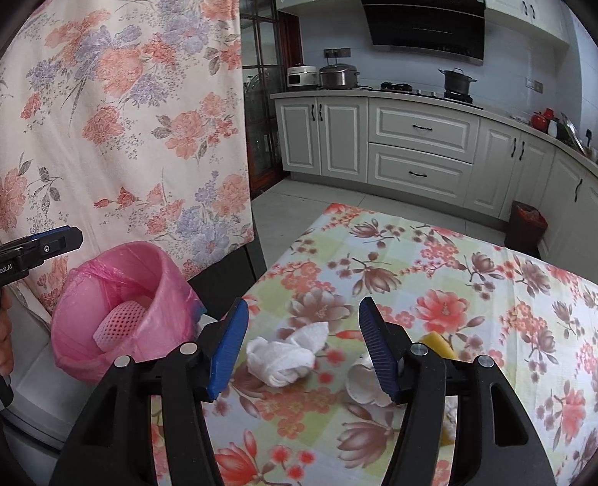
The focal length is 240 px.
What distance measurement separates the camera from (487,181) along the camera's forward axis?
1.137 m

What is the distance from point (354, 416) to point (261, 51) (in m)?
2.350

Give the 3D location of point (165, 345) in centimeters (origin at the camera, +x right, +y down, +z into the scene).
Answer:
(-15.6, 11.9, 22.6)

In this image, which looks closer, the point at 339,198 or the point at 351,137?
the point at 351,137

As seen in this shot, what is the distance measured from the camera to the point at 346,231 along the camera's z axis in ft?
1.350

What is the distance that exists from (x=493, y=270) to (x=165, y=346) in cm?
48.4

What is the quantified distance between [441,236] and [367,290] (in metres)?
0.193

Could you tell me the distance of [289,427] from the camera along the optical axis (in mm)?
180

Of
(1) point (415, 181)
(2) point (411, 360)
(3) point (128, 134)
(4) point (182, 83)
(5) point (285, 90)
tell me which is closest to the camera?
(2) point (411, 360)

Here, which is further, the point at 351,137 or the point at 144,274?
the point at 351,137

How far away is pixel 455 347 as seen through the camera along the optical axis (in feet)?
0.707

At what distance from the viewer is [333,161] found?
1743mm

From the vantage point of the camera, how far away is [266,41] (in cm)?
155.5

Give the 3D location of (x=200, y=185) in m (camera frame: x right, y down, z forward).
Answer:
(-0.243, -0.142, 0.539)

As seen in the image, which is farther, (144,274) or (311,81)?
(311,81)

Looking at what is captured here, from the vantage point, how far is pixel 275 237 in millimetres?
1458

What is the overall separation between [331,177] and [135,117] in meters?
1.636

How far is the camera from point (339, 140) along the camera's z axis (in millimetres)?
1604

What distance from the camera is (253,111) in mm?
1808

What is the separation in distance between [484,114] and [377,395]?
5.093ft

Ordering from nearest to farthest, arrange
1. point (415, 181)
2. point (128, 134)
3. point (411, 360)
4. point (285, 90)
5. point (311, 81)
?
point (411, 360)
point (128, 134)
point (415, 181)
point (311, 81)
point (285, 90)

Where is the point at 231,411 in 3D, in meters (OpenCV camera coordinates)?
(-0.072, 0.176, 0.196)

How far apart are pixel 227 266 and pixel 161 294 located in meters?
0.488
